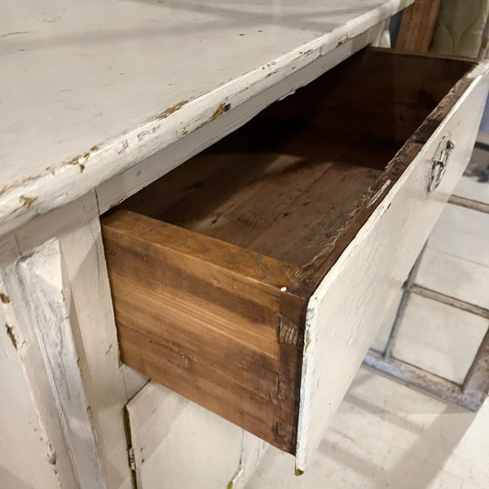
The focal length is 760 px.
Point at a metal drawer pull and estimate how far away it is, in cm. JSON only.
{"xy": [439, 166], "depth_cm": 102.6}
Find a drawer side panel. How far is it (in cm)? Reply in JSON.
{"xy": [205, 325], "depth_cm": 77.5}
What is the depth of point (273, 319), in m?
0.718
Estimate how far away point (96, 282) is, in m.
0.809
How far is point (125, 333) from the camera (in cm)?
86.4
